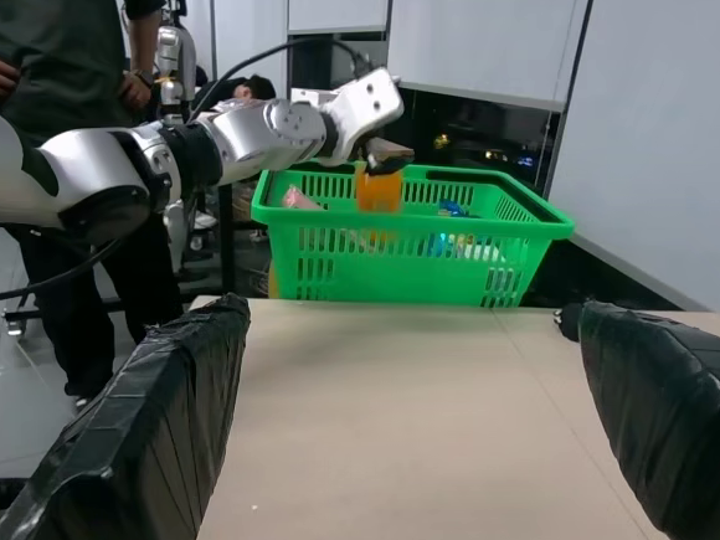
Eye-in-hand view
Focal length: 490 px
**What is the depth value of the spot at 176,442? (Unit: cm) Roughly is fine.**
The depth is 6 cm.

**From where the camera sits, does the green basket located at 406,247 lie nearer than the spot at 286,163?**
no

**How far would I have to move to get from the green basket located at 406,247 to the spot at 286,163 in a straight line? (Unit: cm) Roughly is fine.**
21 cm or so.

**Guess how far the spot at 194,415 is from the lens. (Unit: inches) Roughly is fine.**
3 in.

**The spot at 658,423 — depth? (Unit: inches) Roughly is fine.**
About 3 in.

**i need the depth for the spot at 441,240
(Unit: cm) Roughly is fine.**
Its depth is about 61 cm.

